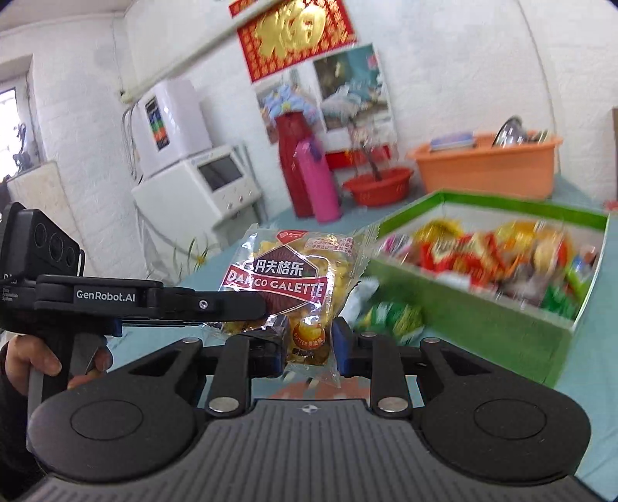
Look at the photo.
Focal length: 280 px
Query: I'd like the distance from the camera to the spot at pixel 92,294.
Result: 111 millimetres
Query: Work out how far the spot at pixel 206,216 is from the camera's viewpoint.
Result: 826 millimetres
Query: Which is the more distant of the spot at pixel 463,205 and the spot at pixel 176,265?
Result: the spot at pixel 176,265
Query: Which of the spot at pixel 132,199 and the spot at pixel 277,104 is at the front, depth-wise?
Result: the spot at pixel 277,104
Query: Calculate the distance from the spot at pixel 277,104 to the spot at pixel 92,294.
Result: 826 millimetres
